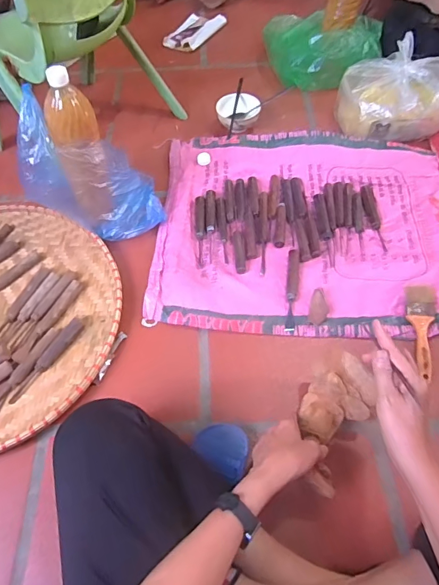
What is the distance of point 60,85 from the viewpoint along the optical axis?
25.56 inches

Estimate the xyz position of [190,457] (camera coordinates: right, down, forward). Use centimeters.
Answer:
(-3.8, 20.8, 54.6)

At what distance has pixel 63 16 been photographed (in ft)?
2.31

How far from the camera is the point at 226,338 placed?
752mm

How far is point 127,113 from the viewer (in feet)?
3.60

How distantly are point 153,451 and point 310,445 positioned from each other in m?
0.20

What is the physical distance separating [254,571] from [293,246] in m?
0.55

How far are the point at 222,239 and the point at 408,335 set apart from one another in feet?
1.25

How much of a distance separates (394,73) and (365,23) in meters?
0.35

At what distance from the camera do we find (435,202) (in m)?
0.91

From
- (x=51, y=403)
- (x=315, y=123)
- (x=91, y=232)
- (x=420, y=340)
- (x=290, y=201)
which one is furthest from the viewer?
(x=315, y=123)

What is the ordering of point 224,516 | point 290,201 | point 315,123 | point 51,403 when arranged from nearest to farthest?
point 224,516 → point 51,403 → point 290,201 → point 315,123

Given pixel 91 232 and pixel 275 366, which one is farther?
pixel 91 232

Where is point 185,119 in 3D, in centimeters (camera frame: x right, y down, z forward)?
(-8.9, -44.7, 106.9)

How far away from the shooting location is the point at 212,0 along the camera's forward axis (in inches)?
53.10

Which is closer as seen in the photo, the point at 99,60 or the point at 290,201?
the point at 290,201

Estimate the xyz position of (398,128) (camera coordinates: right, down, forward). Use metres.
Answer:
(0.411, -0.379, 0.990)

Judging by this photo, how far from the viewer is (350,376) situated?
625 mm

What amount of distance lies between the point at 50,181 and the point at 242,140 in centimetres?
45.4

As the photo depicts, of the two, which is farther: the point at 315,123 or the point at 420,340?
the point at 315,123

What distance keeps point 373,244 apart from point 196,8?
1129 mm

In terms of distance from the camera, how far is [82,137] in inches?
27.40

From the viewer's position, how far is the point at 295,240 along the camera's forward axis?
859 millimetres
